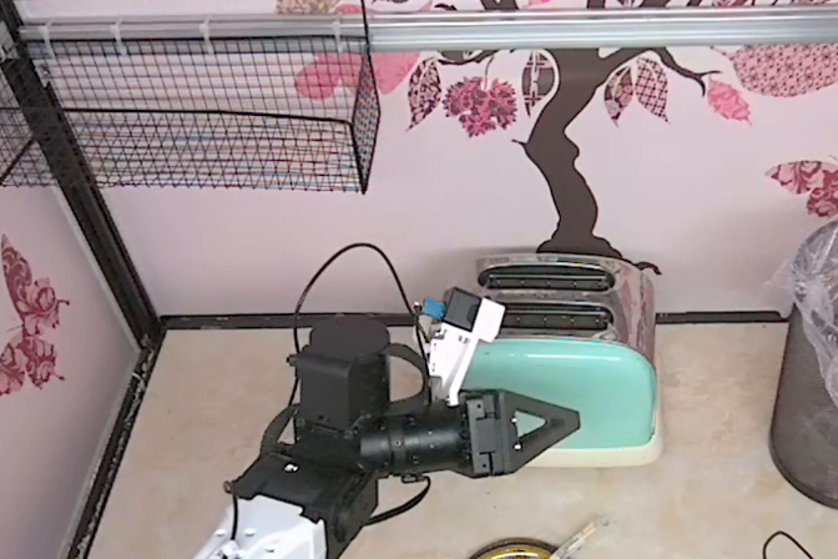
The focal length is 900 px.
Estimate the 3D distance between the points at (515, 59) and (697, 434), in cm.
49.1
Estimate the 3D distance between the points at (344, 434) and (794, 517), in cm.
60.8
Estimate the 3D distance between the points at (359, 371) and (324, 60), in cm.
46.8
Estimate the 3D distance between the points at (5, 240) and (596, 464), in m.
0.688
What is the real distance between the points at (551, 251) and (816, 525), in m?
0.482
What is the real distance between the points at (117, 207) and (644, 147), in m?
0.651
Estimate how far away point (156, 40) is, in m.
0.922
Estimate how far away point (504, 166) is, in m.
1.100
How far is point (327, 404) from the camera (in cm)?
62.7
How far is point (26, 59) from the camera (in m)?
0.930
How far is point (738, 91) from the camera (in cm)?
104.2
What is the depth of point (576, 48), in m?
0.994
